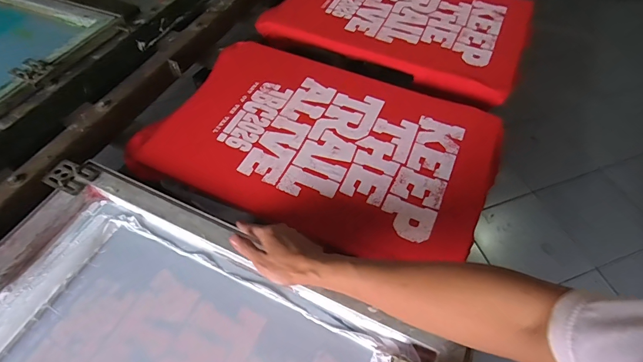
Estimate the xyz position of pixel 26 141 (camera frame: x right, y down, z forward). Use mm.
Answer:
(-565, -76, 711)

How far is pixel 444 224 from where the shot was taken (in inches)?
24.16

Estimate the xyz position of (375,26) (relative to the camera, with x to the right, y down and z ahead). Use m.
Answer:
(0.136, -0.387, 0.927)

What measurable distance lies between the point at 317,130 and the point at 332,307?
13.57 inches

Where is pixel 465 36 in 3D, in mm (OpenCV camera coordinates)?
(353, -354, 906)

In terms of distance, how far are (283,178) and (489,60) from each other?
561 millimetres

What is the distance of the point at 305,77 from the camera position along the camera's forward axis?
814mm

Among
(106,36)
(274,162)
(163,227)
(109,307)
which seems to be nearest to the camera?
(109,307)

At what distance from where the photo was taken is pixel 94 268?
561 millimetres

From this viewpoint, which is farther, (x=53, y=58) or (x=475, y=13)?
(x=475, y=13)

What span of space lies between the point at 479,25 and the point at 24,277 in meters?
1.068

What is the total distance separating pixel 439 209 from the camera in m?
0.626

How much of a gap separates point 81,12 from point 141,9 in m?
0.152

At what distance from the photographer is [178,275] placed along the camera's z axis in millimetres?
555

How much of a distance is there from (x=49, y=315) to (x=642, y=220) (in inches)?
79.52

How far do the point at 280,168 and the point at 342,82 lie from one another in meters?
0.270

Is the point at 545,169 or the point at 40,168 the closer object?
the point at 40,168

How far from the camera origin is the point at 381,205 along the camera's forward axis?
2.074 ft

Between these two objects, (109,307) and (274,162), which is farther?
(274,162)

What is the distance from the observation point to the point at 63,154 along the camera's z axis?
64.4cm

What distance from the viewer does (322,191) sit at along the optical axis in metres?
0.642

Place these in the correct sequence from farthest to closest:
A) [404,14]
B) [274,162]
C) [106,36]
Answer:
[404,14]
[106,36]
[274,162]

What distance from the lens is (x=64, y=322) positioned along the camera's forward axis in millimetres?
512
